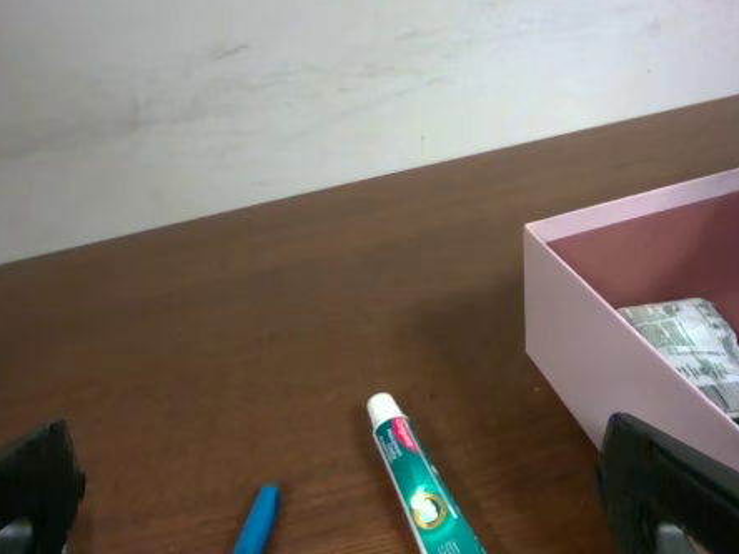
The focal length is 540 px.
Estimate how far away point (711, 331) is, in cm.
28.2
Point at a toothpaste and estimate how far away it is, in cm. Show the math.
Position in the image: (410, 471)
Edge pixels: (398, 492), (435, 470)
Apparent size = sqrt((435 - 398)^2 + (492 - 470)^2) = 43 px
Physical size: about 2.0 cm
Depth = focal length * physical size / apparent size = 540 * 2.0 / 43 = 25.1 cm
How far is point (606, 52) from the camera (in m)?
0.576
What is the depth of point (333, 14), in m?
0.527
